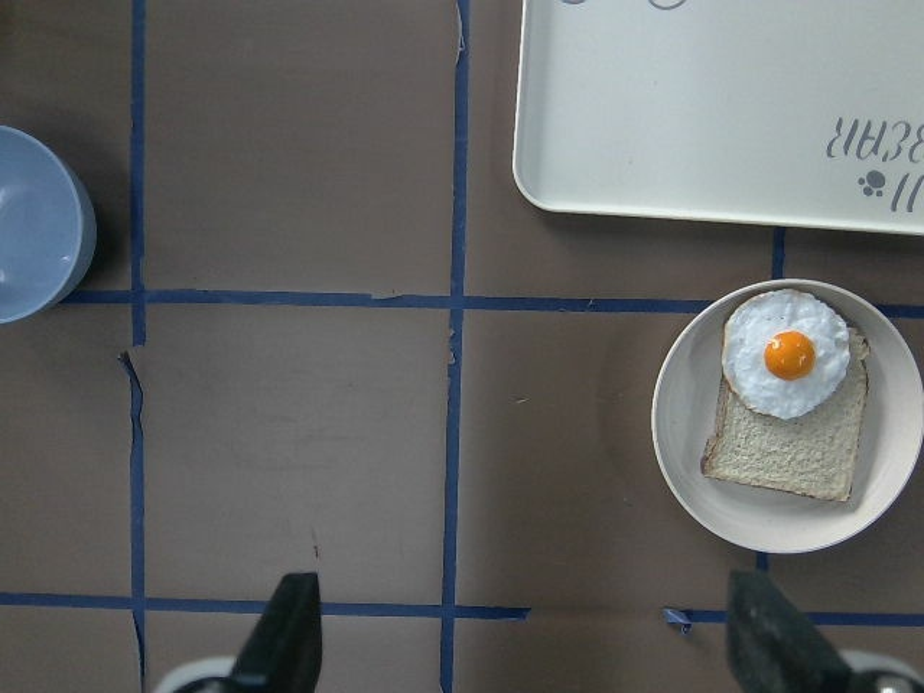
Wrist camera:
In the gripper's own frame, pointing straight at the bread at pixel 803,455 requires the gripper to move down.
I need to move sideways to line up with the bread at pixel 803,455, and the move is 24 centimetres to the right.
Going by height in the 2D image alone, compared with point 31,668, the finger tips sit higher.
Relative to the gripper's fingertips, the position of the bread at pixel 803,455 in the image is higher.
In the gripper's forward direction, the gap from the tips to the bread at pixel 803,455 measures 33 centimetres.
